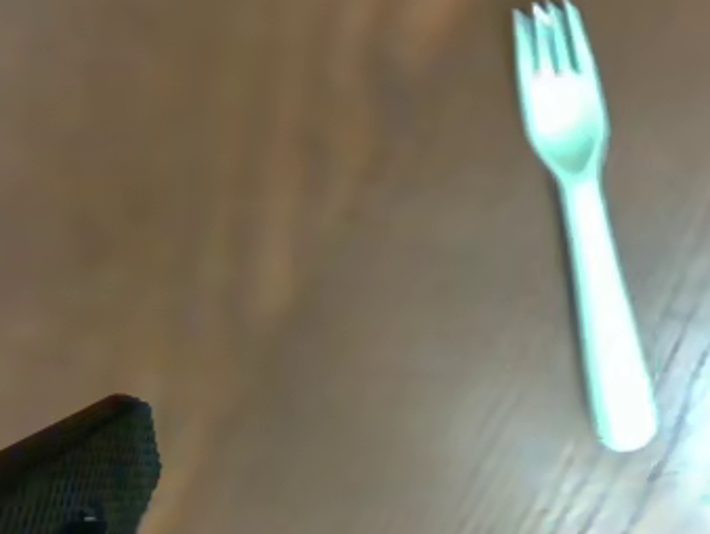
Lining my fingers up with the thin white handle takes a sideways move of 5.8 cm to the right.
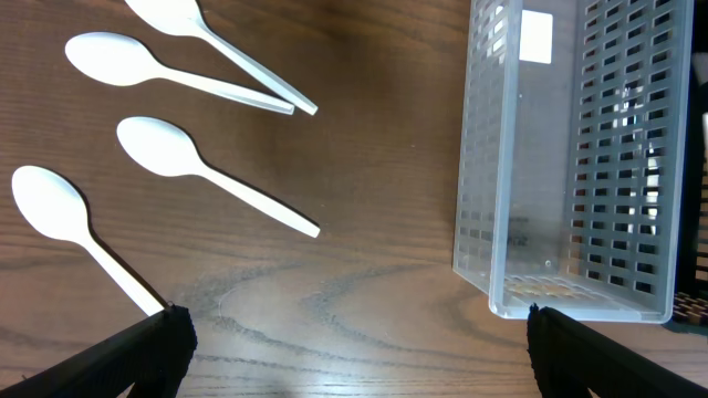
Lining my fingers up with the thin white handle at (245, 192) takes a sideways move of 8.6 cm to the left.
